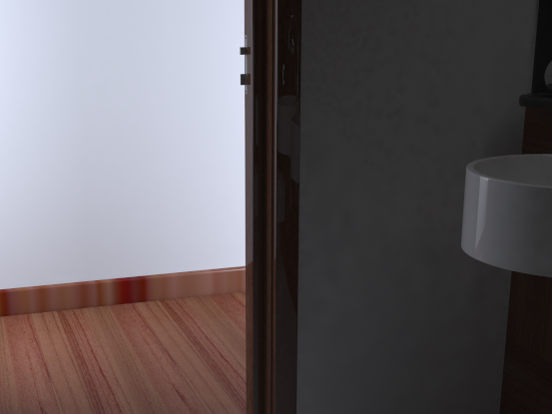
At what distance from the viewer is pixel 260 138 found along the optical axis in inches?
84.5

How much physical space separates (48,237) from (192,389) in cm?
106

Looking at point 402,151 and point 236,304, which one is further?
point 236,304

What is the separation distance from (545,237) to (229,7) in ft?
7.31

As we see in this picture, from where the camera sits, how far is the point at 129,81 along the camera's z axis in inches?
139

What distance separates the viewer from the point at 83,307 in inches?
142

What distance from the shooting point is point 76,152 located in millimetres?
3499

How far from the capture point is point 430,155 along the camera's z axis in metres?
2.23

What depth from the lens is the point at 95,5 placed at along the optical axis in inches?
134

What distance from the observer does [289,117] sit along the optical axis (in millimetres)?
2082

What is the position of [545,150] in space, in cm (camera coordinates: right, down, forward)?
(66, -14, 223)

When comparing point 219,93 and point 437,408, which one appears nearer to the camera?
point 437,408

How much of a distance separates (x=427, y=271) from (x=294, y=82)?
615 mm

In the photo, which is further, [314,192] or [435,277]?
[435,277]

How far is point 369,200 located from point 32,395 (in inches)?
51.6

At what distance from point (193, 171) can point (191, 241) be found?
30 centimetres

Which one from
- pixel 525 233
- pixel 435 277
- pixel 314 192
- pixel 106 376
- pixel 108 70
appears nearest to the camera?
pixel 525 233

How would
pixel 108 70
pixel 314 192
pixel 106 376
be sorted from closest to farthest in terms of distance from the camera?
pixel 314 192 → pixel 106 376 → pixel 108 70

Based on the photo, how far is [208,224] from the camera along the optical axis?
148 inches

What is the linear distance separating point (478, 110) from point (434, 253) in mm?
372

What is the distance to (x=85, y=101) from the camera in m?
3.47

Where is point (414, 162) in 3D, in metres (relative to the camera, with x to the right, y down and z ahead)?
(0.34, -0.11, 2.22)

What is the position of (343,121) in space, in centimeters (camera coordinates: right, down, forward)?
(16, -20, 213)
